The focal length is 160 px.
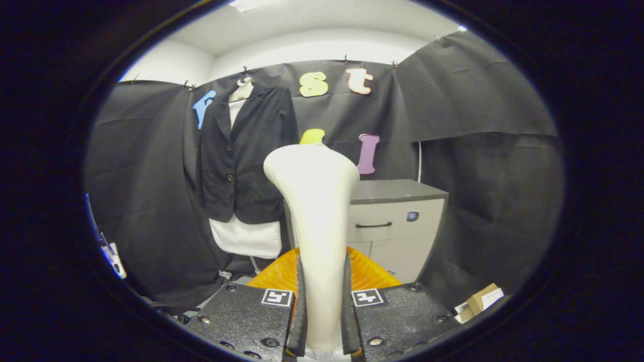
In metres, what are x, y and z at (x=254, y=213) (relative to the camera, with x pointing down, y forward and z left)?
(0.126, 0.532, 0.258)

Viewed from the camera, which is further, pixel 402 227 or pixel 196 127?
pixel 196 127

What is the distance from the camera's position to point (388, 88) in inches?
36.26

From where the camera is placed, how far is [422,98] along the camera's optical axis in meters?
0.717

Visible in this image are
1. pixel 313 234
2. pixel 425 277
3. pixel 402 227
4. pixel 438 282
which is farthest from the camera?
pixel 425 277

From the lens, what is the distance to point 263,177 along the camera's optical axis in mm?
533

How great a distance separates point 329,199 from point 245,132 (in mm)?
544

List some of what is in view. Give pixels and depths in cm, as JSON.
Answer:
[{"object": "dark jacket", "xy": [241, 156], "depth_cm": 52.5}, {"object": "cabinet", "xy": [397, 221], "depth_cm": 47.2}, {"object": "garment steamer", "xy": [317, 211], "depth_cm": 12.3}]

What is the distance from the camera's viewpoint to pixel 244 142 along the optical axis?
0.521 meters

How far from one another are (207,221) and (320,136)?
47.43 inches

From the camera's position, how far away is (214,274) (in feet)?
3.299

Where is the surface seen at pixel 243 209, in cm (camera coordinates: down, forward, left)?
(11.0, 53.3, 30.6)

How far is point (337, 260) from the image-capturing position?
4.16 inches

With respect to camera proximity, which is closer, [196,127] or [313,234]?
[313,234]

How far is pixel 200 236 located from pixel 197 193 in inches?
32.61

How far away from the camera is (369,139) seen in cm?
102.2

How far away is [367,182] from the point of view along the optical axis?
73.9 cm

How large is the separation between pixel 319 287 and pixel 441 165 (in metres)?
1.014
